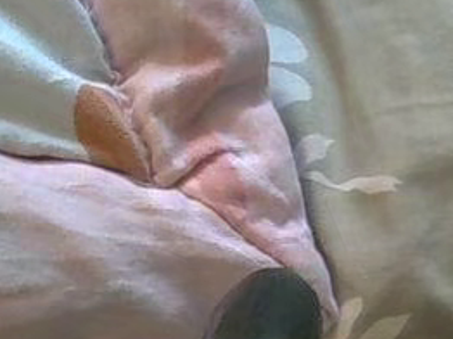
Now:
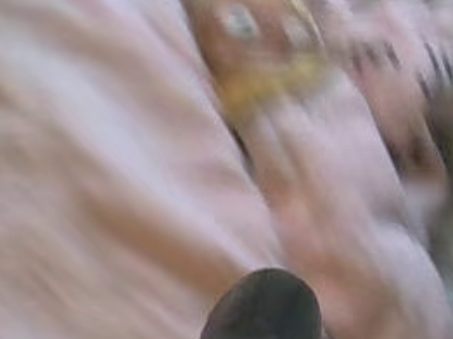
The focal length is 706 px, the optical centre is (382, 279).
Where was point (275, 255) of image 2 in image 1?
out of view
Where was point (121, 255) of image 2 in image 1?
out of view
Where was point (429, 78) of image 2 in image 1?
out of view
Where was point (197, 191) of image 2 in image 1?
out of view
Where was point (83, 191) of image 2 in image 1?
out of view
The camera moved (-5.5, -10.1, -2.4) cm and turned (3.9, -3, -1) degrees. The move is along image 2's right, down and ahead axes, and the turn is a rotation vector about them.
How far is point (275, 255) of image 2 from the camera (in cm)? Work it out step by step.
Same point in image 1: out of view, so can't triangulate
Estimated depth ≈ 20.8 cm
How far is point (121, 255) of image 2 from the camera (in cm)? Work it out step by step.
Same point in image 1: out of view, so can't triangulate
Estimated depth ≈ 19.8 cm
